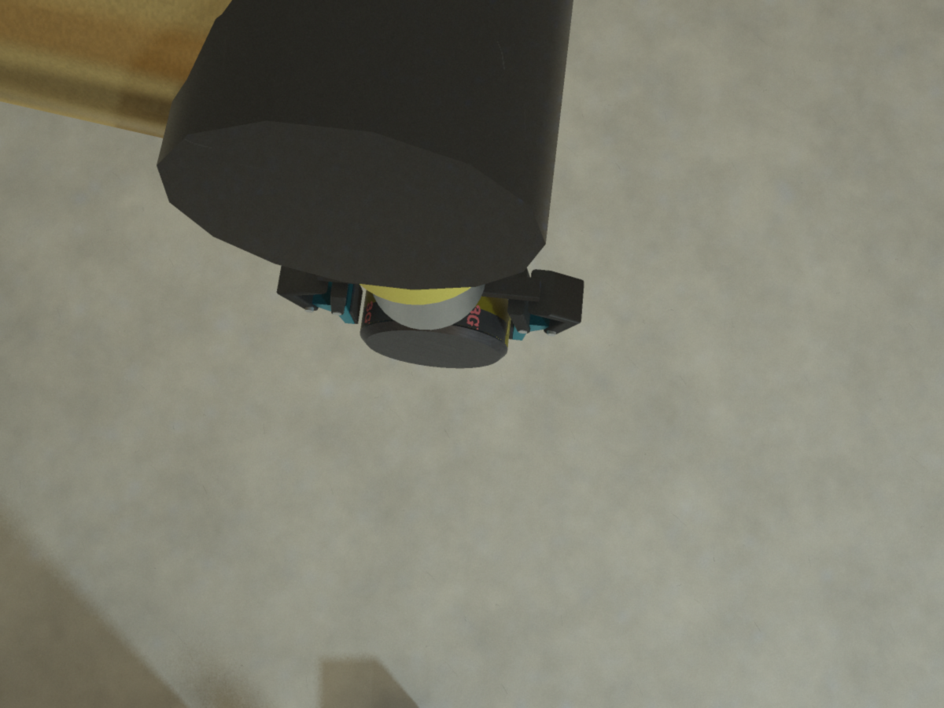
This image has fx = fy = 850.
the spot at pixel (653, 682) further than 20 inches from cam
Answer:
yes
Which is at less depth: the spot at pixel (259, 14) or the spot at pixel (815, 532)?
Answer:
the spot at pixel (259, 14)
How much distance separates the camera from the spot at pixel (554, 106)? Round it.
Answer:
~9 inches
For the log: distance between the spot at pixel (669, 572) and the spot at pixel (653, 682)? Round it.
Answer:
~4 inches
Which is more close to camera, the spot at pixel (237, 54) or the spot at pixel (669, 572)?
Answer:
the spot at pixel (237, 54)
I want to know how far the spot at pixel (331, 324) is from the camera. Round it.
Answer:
~31 inches
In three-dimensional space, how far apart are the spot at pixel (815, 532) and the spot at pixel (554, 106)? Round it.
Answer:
~25 inches
